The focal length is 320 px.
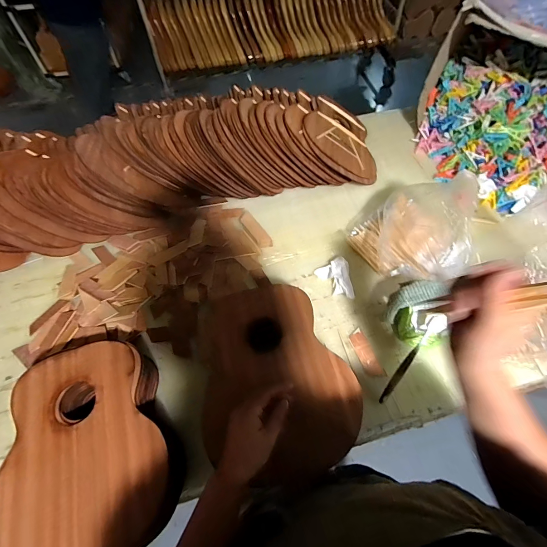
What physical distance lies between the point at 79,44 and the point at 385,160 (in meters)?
2.207

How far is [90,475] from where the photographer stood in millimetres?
458

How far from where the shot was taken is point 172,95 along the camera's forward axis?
233.8 centimetres

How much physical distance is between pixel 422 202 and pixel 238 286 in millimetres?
466

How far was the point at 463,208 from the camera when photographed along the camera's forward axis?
76.0 centimetres

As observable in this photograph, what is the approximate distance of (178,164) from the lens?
28.25 inches

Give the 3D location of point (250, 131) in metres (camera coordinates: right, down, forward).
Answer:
(-0.054, -0.330, 0.743)

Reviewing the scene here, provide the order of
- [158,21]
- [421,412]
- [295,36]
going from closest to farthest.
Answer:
[421,412] < [158,21] < [295,36]

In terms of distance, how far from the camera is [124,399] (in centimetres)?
50.9

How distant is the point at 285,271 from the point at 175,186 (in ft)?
1.075

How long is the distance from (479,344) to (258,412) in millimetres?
281

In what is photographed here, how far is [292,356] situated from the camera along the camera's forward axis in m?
0.532

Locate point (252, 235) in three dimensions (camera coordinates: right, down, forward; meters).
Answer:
(-0.050, -0.091, 0.771)

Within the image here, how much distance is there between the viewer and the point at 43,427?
1.618 feet

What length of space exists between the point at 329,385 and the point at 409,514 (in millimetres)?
244

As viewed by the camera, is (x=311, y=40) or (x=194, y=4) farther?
(x=311, y=40)

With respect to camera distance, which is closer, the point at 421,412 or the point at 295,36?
the point at 421,412

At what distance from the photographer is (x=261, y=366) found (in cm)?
53.7

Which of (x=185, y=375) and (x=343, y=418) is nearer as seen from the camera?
(x=343, y=418)

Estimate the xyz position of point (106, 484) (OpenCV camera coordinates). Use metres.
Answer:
(-0.236, 0.299, 0.452)

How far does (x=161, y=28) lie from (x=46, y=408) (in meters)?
2.438

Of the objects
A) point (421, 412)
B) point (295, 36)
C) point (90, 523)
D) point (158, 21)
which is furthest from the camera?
point (295, 36)

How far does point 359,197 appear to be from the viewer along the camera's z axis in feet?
2.815
